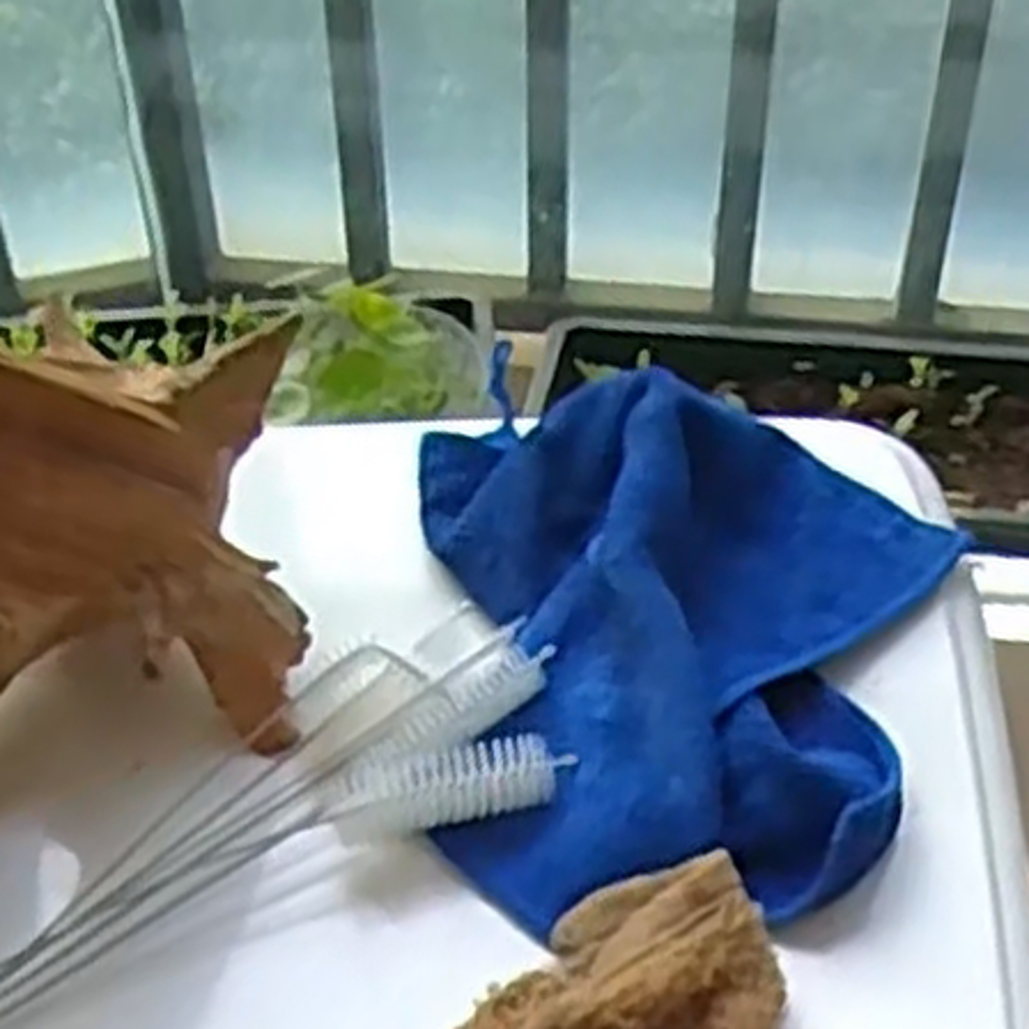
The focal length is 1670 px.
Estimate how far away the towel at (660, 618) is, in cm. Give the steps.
Opposite edges: (630, 369), (630, 879)
Physical size ~ 15.6 cm
Apparent size = 879 - 369 = 510 px
Distance from the camera = focal length * physical size / apparent size = 1670 * 15.6 / 510 = 51.1 cm
